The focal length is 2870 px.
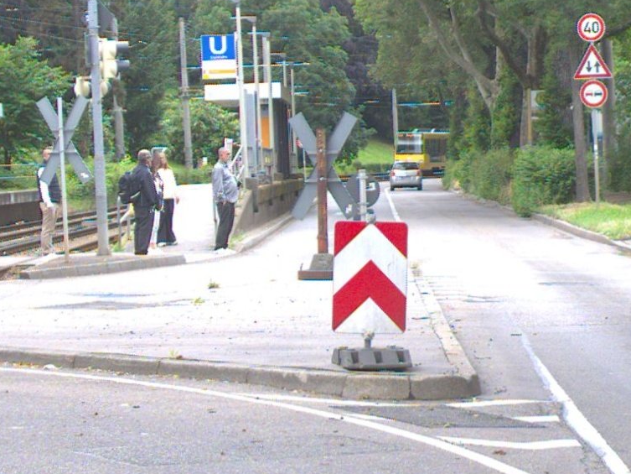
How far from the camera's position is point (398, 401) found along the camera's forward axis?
18495mm

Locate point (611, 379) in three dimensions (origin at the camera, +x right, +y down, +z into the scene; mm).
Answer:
(2102, 1004, 20404)

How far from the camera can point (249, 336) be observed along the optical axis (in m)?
23.2

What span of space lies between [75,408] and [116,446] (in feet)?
7.48

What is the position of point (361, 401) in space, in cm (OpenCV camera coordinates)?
(30, 106, 1877)

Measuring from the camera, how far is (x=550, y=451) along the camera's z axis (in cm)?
1529

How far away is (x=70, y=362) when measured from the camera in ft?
69.3

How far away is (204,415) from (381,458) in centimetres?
245

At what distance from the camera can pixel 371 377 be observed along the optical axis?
18652mm

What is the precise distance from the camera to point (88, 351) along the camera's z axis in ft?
69.3

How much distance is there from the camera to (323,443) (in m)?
15.6

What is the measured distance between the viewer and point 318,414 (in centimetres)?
1720

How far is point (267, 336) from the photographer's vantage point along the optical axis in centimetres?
2320

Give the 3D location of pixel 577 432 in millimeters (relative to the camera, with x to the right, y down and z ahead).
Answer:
(1511, 1120, 16559)
